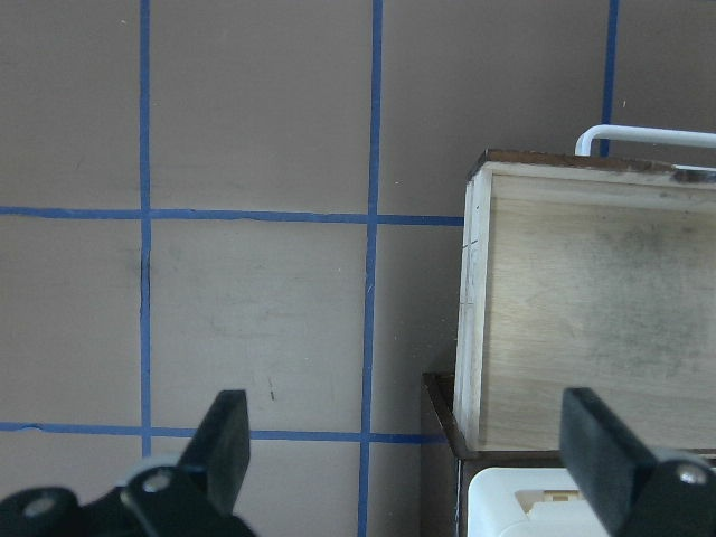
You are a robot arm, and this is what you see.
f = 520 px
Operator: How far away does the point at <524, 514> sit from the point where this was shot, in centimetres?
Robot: 29.9
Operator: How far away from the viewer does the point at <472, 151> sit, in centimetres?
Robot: 54.5
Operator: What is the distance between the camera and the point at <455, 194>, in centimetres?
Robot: 54.8
